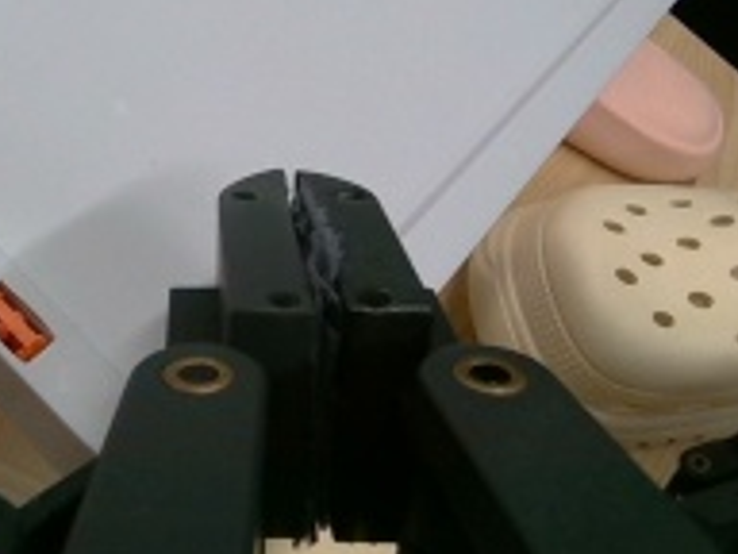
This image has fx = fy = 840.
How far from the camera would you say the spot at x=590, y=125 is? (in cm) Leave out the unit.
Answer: 43.8
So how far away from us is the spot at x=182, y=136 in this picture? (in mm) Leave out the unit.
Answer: 119
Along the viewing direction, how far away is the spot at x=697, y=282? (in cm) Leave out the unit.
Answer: 33.2
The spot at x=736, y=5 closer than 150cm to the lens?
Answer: yes
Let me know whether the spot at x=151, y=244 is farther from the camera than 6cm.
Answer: yes
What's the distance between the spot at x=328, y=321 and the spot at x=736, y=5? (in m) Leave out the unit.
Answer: 0.774
